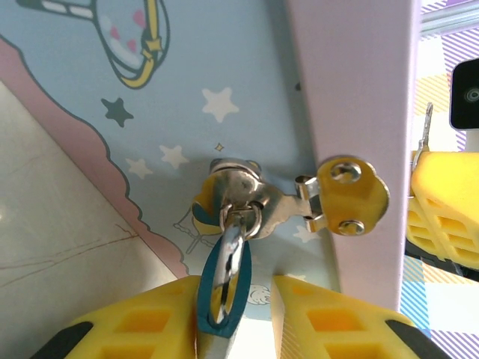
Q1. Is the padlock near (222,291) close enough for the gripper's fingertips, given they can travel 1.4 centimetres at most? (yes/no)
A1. No

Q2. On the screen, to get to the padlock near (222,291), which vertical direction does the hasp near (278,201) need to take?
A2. down

